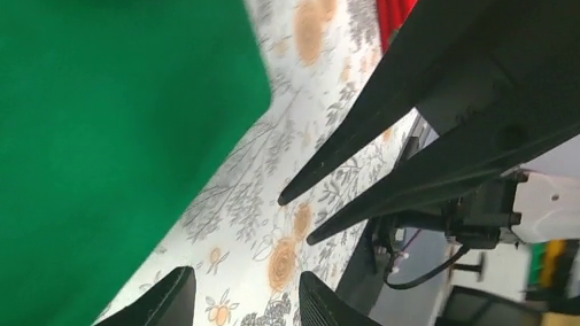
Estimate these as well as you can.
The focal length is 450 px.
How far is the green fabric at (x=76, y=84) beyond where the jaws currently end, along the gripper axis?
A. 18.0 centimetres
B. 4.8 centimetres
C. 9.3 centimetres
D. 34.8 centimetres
B
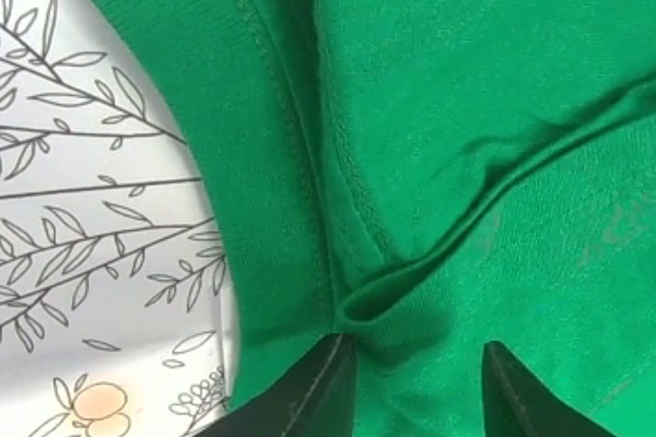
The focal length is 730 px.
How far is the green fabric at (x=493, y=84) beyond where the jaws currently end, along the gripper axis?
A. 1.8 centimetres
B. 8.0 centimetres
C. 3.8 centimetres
C
